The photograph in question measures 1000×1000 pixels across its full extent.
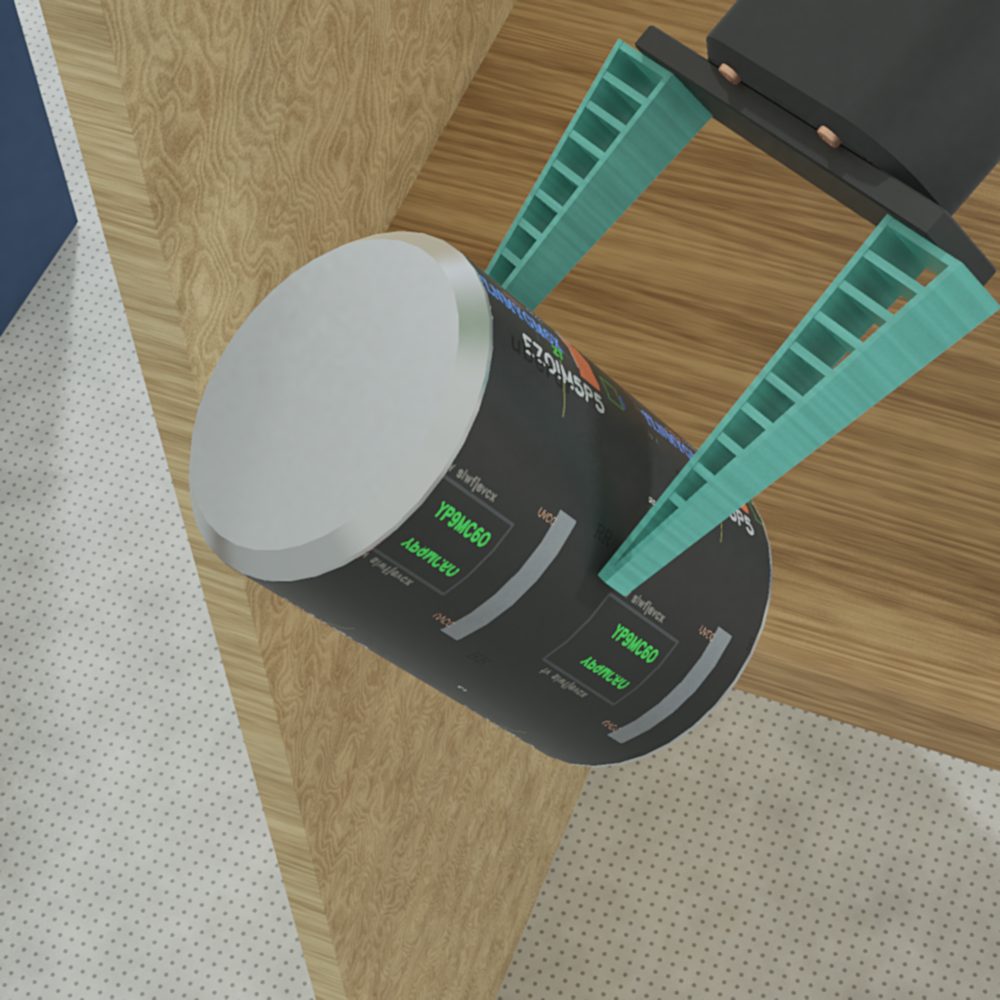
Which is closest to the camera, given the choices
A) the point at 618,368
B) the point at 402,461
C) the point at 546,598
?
the point at 402,461

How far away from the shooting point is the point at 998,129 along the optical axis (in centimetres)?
40.5

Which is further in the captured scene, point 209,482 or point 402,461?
point 209,482

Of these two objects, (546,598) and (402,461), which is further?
(546,598)

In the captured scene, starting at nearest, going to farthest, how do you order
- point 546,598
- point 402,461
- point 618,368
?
point 402,461, point 546,598, point 618,368

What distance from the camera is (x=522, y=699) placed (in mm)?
430

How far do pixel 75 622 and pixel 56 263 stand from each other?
39.9 centimetres

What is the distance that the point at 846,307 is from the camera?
40.3 centimetres

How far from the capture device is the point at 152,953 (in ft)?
5.153

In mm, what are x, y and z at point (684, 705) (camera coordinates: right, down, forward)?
(38, 43, 443)

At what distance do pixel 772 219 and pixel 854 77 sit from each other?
0.435 meters

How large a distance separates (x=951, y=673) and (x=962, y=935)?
0.898m

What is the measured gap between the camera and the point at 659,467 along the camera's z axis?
42.5cm

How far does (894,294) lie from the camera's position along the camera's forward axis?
0.408m

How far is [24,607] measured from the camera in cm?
175.3

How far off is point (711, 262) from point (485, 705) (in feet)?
1.380

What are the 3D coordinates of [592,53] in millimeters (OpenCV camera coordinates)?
(39, -188, 896)

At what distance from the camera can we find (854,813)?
161.5 cm

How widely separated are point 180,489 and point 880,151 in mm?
413

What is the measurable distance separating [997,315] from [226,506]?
0.473 metres

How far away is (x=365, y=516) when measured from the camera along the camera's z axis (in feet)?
1.245

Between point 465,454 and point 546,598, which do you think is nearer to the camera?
point 465,454

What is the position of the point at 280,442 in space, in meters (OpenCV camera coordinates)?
(-0.041, -0.011, 0.402)
